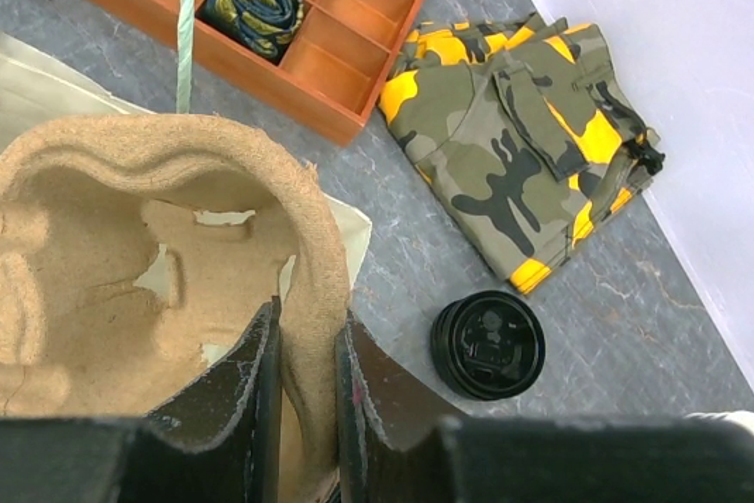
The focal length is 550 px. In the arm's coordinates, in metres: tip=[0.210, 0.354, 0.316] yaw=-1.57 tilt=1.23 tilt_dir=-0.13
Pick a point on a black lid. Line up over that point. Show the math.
Black lid: pixel (485, 336)
Spot straight below the gripper: (308, 316)
Offset right in the picture: about 0.254 m
Offset up in the picture: about 0.047 m (measured parallel to the ground, though from here the point appears below the landing spot)
Picture right, in the arm's axes = (cos(yaw), sin(yaw)) = (cos(-1.57), sin(-1.57)) = (0.001, -1.000)
Picture up, in the arm's axes = (-sin(yaw), cos(yaw)) = (1.000, 0.001)
Move = offset right * picture right + offset up * picture up = 0.254 * (0.001, -1.000) + 0.047 * (1.000, 0.001) = (0.047, -0.254) m
Target = tip + move = (0.210, 0.354) + (0.047, -0.254) = (0.257, 0.100) m
Length of the move = sqrt(0.047^2 + (-0.254)^2) = 0.258 m
Lined up to begin with (within 0.02 m)? 0.258 >= 0.02, so no
